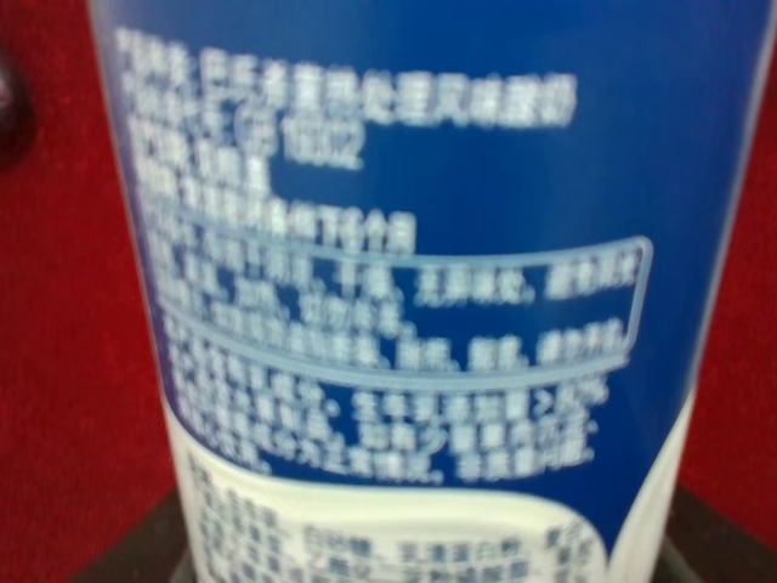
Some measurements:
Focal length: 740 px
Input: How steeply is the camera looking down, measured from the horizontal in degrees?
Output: 77
